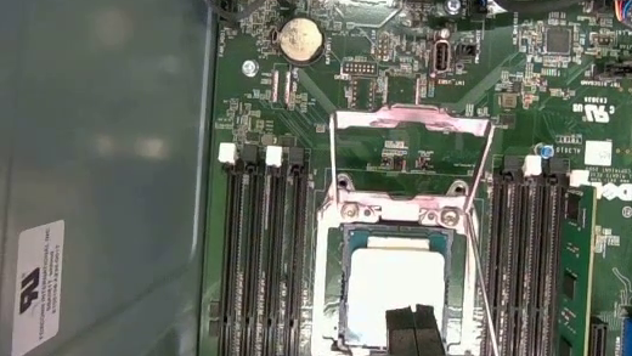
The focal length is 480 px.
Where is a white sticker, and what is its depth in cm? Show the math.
Location: (39, 255)
Edges: (34, 348), (42, 226)
Apparent size = √((42 − 34)² + (348 − 226)²) = 122 px
Actual size ≈ 3.0 cm
Distance from the camera = focal length × actual size ÷ apparent size = 480 × 3.0 ÷ 122 = 11.8 cm
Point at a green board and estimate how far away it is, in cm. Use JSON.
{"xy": [528, 75], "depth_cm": 23.1}
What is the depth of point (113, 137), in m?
0.147
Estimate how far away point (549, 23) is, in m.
0.232
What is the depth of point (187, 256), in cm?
21.2
